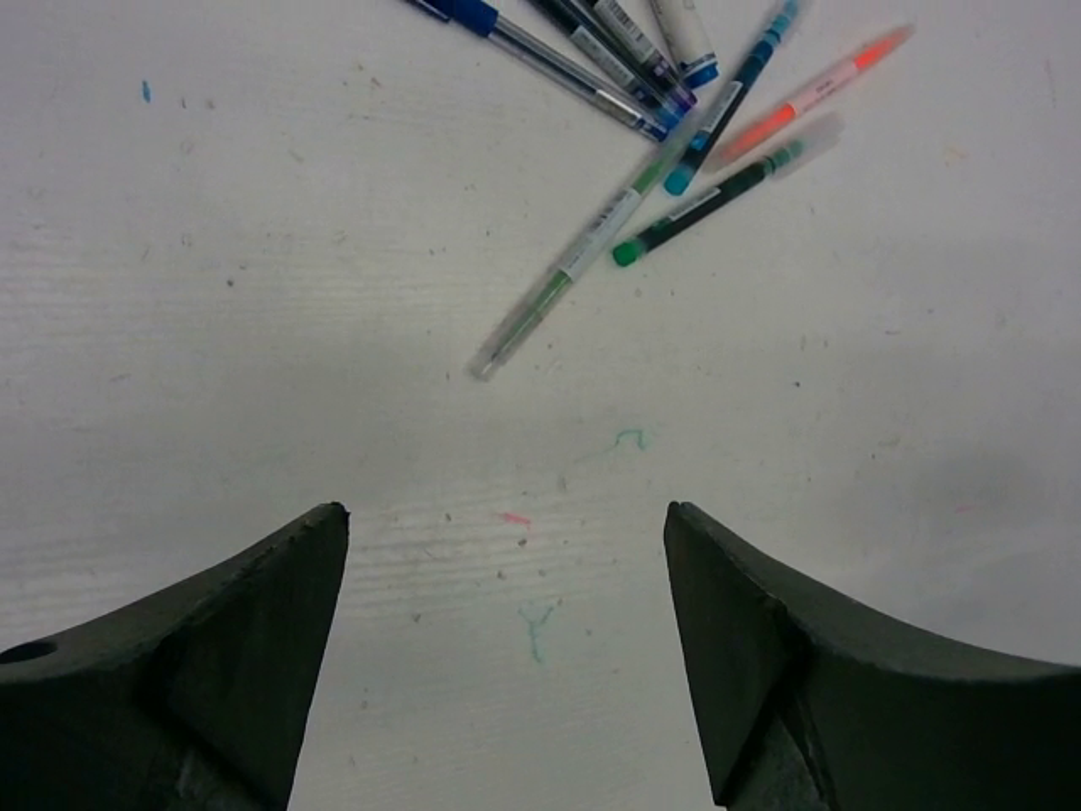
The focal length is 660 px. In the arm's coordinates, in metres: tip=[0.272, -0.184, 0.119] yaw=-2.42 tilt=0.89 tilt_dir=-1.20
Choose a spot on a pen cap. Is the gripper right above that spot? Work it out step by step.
Pen cap: pixel (816, 139)
Going straight down, the gripper lands at: (413, 468)
Gap right in the image ≈ 0.197 m
Gap up in the image ≈ 0.153 m
Image right, in the arm's axes = (cos(yaw), sin(yaw)) = (cos(-2.42), sin(-2.42)) = (-0.751, -0.661)
Image up, in the arm's axes = (-sin(yaw), cos(yaw)) = (0.661, -0.751)
Move = gap right * image right + gap up * image up = 0.197 * (-0.751, -0.661) + 0.153 * (0.661, -0.751) = (-0.047, -0.245) m
Goal = tip + move = (0.272, -0.184) + (-0.047, -0.245) = (0.225, -0.429) m
Distance to move = sqrt((-0.047)^2 + (-0.245)^2) = 0.249 m
Lined up (within 0.02 m)? 0.249 >= 0.02, so no
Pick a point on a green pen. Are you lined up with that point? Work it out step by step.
Green pen: pixel (534, 304)
Going straight down, the gripper lands at: (413, 468)
Gap right in the image ≈ 0.048 m
Gap up in the image ≈ 0.063 m
Image right, in the arm's axes = (cos(yaw), sin(yaw)) = (cos(-2.42), sin(-2.42)) = (-0.751, -0.661)
Image up, in the arm's axes = (-sin(yaw), cos(yaw)) = (0.661, -0.751)
Move = gap right * image right + gap up * image up = 0.048 * (-0.751, -0.661) + 0.063 * (0.661, -0.751) = (0.006, -0.079) m
Goal = tip + move = (0.272, -0.184) + (0.006, -0.079) = (0.278, -0.263) m
Distance to move = sqrt(0.006^2 + (-0.079)^2) = 0.079 m
Lined up (within 0.02 m)? 0.079 >= 0.02, so no
